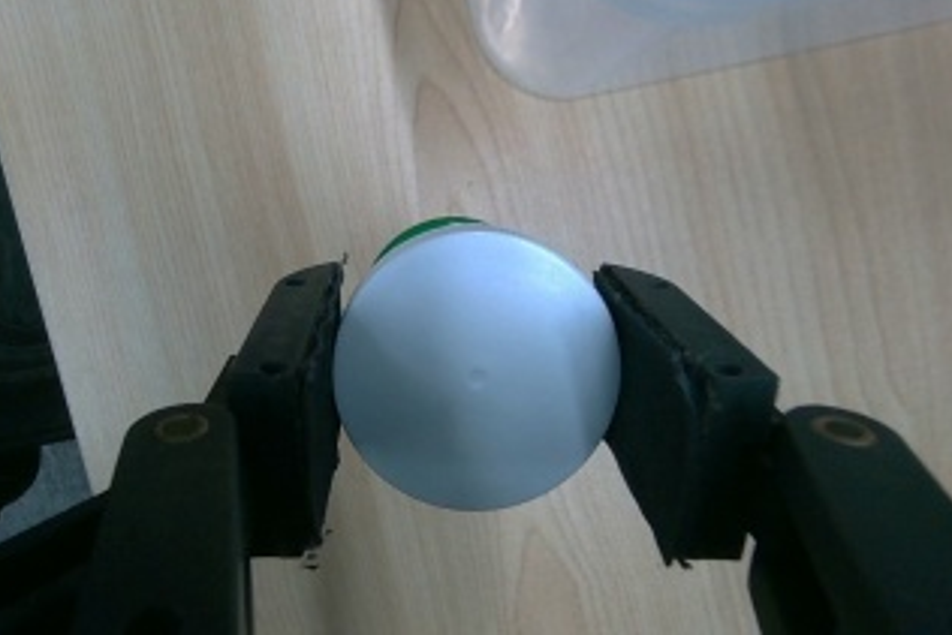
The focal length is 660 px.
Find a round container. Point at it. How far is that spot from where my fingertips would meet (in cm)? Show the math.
Where the fingertips would meet: at (463, 311), depth ≈ 11.2 cm
Round container: at (477, 365), depth ≈ 8.6 cm
Ahead = object depth − fingertip depth = 8.6 − 11.2 = -2.6 cm
Right of the fingertips ≈ 0.0 cm
Down from the fingertips ≈ 0.6 cm
Distance = √(ahead² + right² + down²) = √((-2.6)² + 0.0² + 0.6²) = 2.7 cm
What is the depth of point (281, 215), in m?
0.20
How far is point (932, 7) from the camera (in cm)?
20.8
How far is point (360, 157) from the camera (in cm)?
20.4
